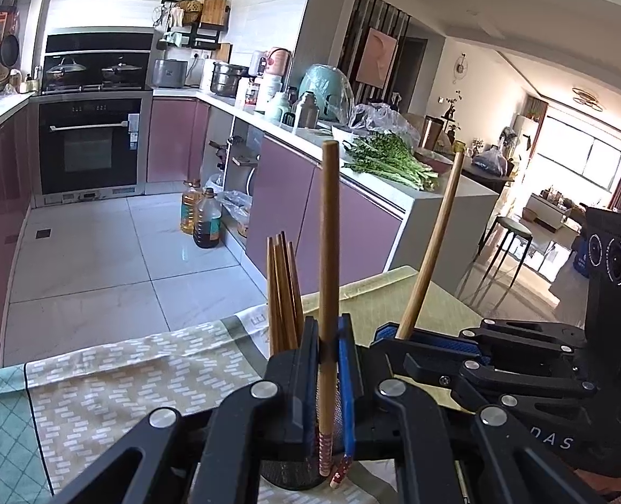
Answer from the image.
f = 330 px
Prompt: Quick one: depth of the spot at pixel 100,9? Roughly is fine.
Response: 161 centimeters

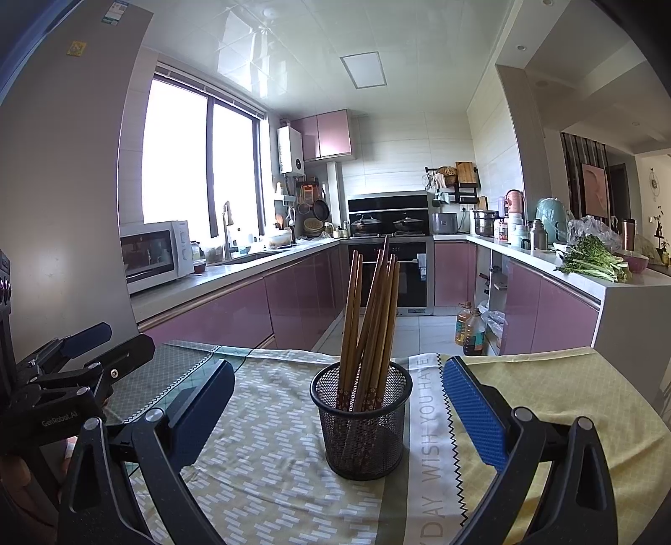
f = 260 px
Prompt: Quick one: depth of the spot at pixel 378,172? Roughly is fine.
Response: 274 centimeters

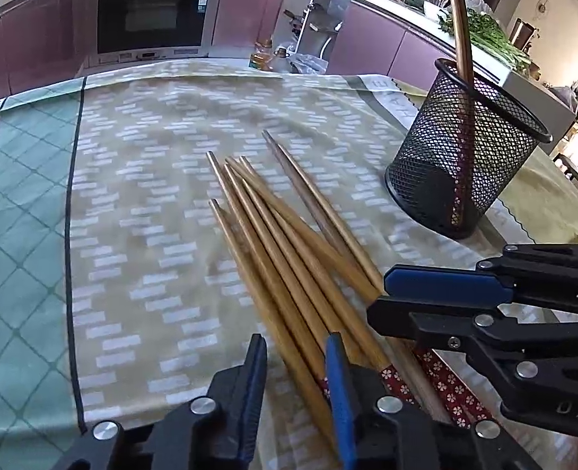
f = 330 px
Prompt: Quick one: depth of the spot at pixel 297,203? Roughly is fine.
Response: 19 centimeters

